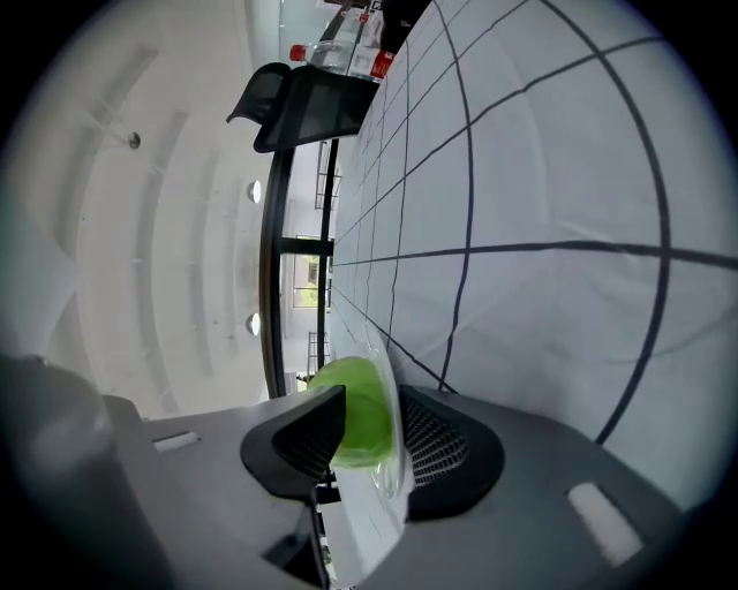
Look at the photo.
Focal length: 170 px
Comparing how far the surface at <265, 348> and the surface at <401, 138> are from the camera, the farther is the surface at <265, 348>.
In this image, the depth of the surface at <473, 301> is roughly 7 cm.
Measured from the camera, the surface at <503, 197> is 5 cm away.
The surface at <439, 228> and the surface at <359, 258> are 17 cm apart.
In camera coordinates, the surface at <439, 228> has a depth of 9 cm.
From the viewpoint of this photo, the surface at <359, 258> is 25 cm away.
Seen from the camera, the surface at <464, 312> lies at a depth of 7 cm.
In the real scene, the surface at <401, 138> and the surface at <503, 197> are separated by 13 cm, point to point.
